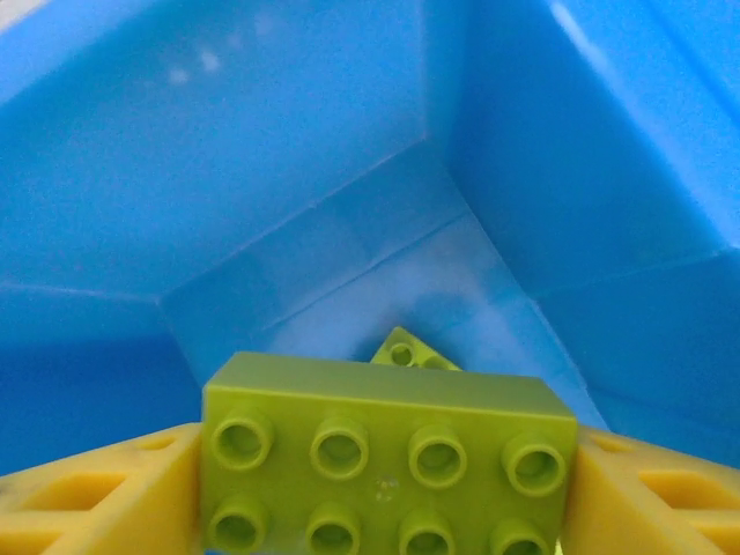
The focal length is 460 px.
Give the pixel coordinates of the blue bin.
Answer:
[232,174]

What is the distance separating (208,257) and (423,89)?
0.306 feet

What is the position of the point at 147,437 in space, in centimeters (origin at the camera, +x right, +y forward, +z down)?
(-4.1, 8.2, 2.9)

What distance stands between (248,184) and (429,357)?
0.082 metres

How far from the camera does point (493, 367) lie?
0.535 feet

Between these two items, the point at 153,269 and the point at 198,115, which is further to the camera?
the point at 153,269

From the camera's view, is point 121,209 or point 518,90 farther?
point 121,209

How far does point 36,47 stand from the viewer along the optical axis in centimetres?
7.1

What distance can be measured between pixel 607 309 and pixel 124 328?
14.7 centimetres

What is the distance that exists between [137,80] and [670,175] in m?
0.088

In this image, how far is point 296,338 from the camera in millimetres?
173

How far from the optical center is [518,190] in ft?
0.373

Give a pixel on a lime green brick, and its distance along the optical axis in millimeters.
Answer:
(387, 451), 76 millimeters

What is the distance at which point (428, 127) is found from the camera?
157mm

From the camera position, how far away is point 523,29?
0.072m

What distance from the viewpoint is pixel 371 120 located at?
5.41 inches

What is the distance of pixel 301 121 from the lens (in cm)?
11.9

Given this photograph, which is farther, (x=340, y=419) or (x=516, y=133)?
(x=516, y=133)

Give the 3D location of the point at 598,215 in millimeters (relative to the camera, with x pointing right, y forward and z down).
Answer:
(41, 83, -12)
